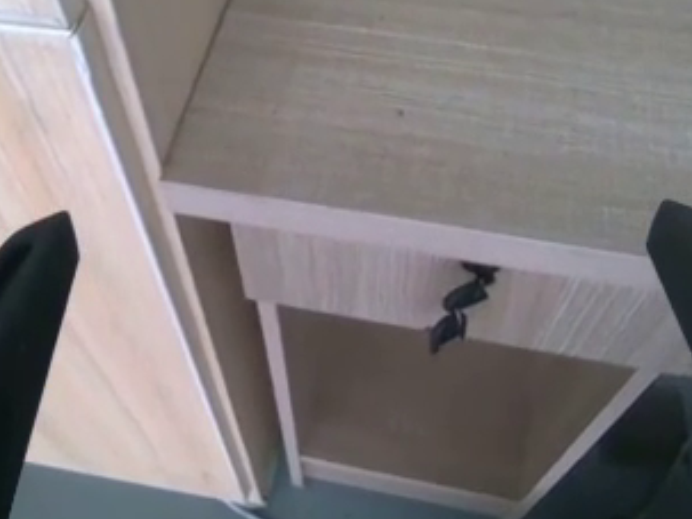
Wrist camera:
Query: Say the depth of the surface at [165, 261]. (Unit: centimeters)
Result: 44.8
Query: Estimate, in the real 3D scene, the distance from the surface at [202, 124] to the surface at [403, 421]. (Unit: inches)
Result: 24.1
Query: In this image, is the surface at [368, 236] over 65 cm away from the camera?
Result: No.
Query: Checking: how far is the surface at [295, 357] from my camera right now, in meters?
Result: 0.699
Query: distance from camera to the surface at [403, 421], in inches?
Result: 36.7
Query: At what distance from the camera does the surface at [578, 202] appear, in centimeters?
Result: 38.6
